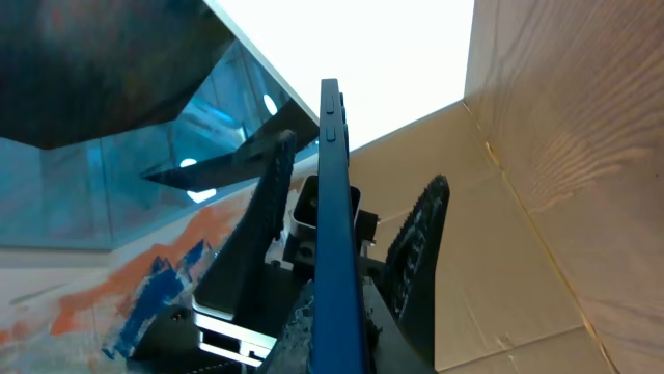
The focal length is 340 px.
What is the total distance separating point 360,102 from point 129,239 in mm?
897

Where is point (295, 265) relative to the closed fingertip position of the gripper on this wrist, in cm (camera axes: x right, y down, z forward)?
(-1.8, 0.8, 8.5)

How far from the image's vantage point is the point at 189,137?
2.585 feet

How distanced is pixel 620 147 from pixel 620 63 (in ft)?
0.331

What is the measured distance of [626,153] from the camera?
365 millimetres

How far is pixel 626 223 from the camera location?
0.425 meters

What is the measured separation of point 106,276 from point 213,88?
2.444 ft

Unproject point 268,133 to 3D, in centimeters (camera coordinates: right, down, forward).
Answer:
(-15.7, -13.4, 86.7)

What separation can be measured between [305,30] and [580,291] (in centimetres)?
74.0

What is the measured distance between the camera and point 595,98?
0.375 metres

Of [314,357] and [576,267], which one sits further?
[576,267]

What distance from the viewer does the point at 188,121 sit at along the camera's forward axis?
0.736m

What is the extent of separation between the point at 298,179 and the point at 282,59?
1.525 feet

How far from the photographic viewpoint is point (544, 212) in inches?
27.33

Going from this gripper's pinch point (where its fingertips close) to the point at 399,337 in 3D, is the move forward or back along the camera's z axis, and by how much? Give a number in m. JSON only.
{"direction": "back", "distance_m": 0.031}

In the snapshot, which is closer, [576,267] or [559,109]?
[559,109]

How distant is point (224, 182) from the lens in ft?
3.348

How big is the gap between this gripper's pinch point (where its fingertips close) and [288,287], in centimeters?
8.3

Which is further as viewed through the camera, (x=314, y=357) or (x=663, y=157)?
(x=663, y=157)

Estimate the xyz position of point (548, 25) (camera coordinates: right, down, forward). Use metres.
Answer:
(0.263, -0.192, 0.399)

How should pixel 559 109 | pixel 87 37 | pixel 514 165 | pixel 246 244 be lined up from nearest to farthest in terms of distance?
pixel 246 244, pixel 559 109, pixel 87 37, pixel 514 165

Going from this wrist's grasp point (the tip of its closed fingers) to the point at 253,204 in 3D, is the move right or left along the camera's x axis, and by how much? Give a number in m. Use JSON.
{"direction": "left", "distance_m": 0.029}

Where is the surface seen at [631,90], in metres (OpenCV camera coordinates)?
(0.290, -0.091, 0.320)

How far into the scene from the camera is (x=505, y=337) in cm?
76.7

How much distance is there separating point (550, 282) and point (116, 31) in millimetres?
984

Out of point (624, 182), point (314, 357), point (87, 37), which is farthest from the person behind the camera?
point (87, 37)

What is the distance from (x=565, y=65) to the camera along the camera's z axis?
40.1 cm
